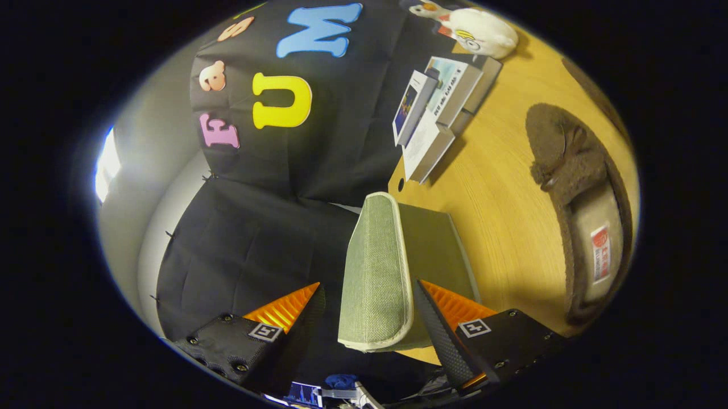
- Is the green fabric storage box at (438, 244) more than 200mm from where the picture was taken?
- yep
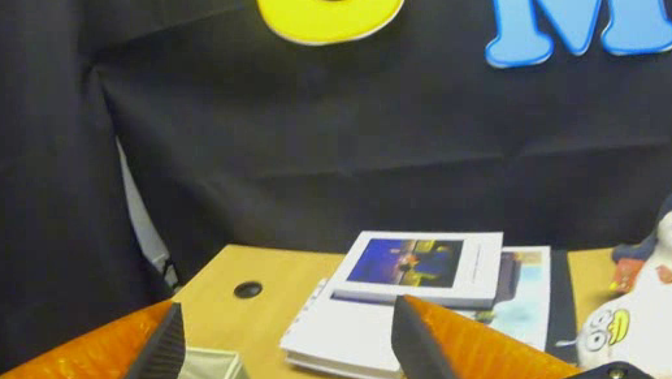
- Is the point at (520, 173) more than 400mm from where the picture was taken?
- yep
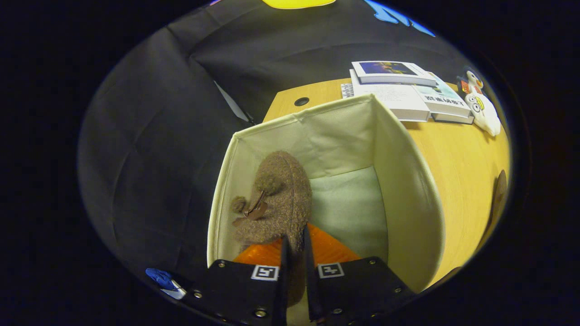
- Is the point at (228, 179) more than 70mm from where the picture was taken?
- yep
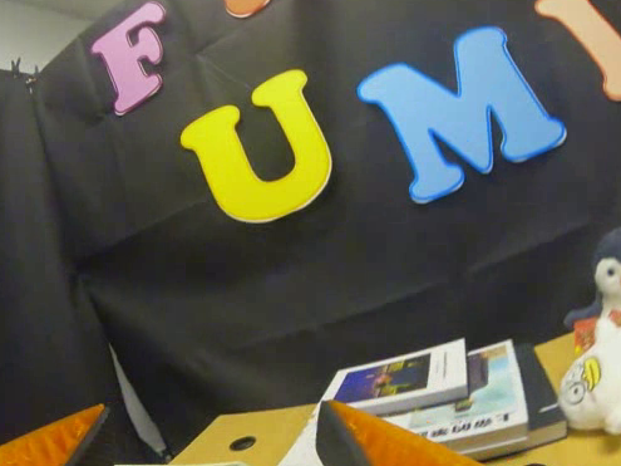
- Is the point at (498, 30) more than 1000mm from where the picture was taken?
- nope
